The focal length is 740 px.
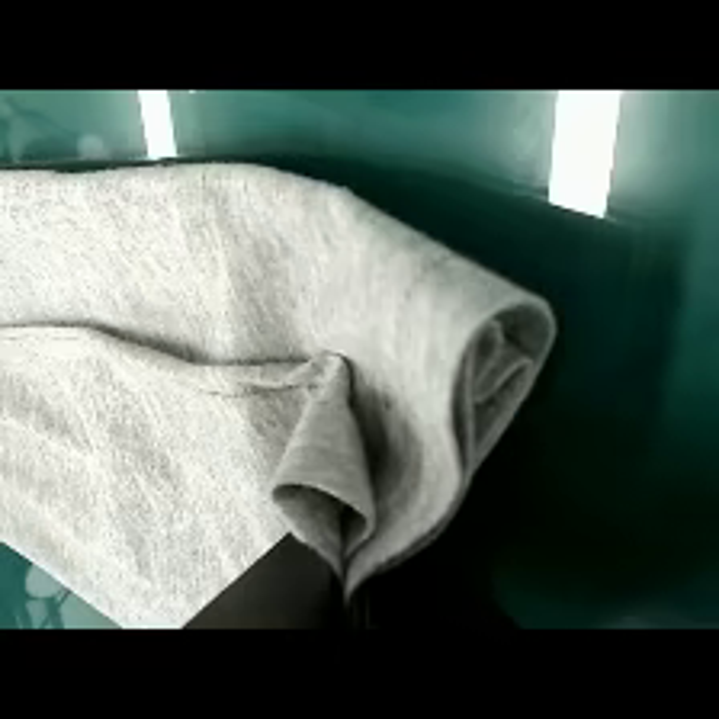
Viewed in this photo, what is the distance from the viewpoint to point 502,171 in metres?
0.137

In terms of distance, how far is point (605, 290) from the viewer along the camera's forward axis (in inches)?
5.36

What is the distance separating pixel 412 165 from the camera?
0.483 feet

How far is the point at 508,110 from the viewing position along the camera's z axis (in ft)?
0.432

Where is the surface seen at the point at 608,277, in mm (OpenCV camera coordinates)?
(54, -22, 135)

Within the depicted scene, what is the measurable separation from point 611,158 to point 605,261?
0.018 meters

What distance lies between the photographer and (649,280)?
0.429 feet

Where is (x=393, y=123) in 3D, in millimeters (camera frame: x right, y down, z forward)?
(16, -55, 146)

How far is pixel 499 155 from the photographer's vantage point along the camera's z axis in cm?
13.6

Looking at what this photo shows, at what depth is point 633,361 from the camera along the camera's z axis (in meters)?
0.139

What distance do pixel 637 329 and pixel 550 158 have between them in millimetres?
35

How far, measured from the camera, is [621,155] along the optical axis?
0.408 ft

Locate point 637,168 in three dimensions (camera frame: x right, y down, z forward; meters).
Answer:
(0.054, -0.039, 0.124)

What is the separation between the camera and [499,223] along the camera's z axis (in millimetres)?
142

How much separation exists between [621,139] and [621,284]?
2.5cm

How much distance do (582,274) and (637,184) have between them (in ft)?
0.061
